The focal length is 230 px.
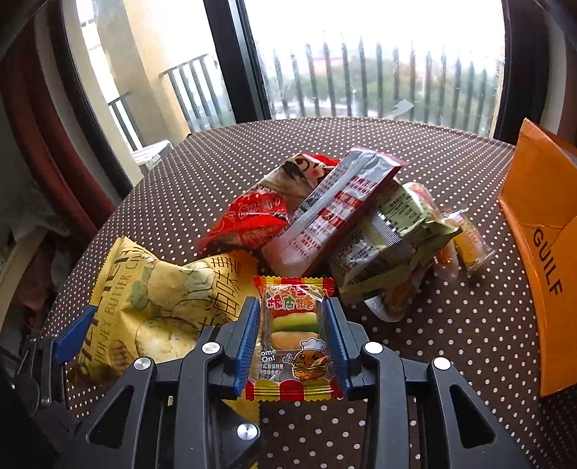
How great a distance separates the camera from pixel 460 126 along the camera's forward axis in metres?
0.467

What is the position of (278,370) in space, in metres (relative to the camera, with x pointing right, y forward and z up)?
(-0.004, 0.084, -0.056)

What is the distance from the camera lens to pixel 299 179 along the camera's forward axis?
18.2 cm

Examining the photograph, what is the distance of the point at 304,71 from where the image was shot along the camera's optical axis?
19.46 inches

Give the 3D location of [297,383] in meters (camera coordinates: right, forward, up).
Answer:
(0.003, 0.080, -0.060)

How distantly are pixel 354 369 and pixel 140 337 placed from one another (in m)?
0.101

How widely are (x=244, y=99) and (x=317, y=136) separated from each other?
29.5 cm

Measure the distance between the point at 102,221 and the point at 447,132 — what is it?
54.09 inches

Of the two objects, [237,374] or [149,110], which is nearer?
[237,374]

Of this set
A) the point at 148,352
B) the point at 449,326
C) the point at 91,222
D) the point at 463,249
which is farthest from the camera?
the point at 91,222

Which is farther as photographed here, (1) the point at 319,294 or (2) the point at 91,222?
(2) the point at 91,222

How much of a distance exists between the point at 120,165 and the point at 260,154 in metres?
0.994

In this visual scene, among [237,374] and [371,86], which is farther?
[371,86]

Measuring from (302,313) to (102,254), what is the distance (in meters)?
0.315

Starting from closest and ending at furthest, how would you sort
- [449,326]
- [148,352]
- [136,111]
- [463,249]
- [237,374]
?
[237,374] < [148,352] < [449,326] < [463,249] < [136,111]

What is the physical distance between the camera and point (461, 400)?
42mm

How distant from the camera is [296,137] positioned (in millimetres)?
369

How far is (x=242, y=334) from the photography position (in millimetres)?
79

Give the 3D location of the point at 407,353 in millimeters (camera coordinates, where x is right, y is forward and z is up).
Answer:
(76, 121, -75)

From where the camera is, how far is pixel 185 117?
1.976m

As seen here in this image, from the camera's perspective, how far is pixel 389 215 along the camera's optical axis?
135mm

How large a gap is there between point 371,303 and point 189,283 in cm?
11.8

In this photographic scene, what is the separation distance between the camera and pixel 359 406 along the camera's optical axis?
0.342 feet
